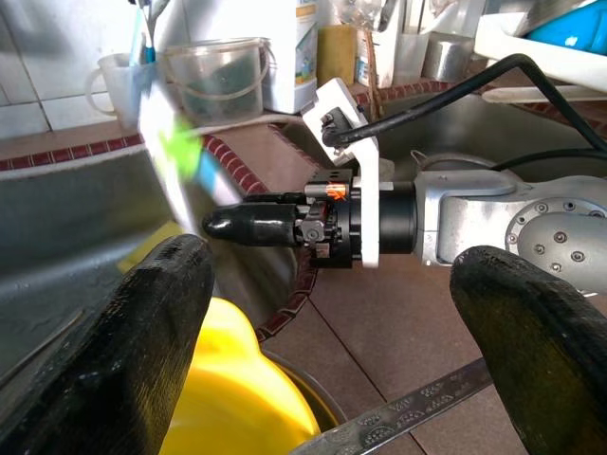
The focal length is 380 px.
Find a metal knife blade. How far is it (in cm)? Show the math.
Position in the image: (398, 417)
Edges: (385, 405), (400, 435)
Apparent size = √((400 - 385)² + (435 - 405)²) = 34 px
True size ≈ 1.0 cm
Depth = focal length · true size / apparent size = 380 · 1.0 / 34 = 11.2 cm
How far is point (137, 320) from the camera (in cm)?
6.5
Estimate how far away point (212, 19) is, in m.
0.51
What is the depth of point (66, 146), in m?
0.45
